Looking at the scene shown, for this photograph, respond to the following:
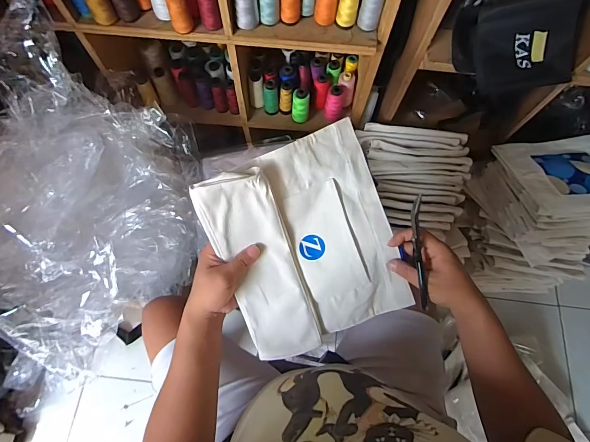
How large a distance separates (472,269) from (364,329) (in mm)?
578

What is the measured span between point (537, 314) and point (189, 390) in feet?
3.87

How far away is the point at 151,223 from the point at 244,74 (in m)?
0.46

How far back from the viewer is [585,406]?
4.696 feet

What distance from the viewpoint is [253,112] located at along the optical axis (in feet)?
3.45

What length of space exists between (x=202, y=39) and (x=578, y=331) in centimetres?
179.4

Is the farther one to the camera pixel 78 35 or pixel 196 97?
pixel 196 97

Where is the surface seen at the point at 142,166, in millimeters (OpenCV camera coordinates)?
(-358, -128, 796)

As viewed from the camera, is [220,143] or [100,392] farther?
[220,143]

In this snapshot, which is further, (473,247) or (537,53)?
(473,247)

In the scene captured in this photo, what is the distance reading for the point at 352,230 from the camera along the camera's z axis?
1.555 ft

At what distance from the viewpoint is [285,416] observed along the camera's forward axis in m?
0.39

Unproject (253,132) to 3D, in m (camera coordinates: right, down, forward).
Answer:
(-0.134, -0.286, 1.091)

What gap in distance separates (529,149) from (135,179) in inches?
39.87

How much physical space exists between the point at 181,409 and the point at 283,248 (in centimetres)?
24.3

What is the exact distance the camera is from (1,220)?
0.69m

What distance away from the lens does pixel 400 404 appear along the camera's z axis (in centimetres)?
38.3

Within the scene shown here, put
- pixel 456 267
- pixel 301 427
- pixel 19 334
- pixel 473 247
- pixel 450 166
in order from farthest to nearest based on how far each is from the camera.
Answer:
pixel 473 247, pixel 450 166, pixel 19 334, pixel 456 267, pixel 301 427

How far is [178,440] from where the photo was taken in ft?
1.38

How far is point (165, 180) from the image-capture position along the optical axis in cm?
82.0

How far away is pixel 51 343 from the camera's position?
69.5cm

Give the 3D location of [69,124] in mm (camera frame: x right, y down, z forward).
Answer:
(-463, -199, 697)

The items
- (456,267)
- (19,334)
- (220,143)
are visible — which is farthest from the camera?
(220,143)
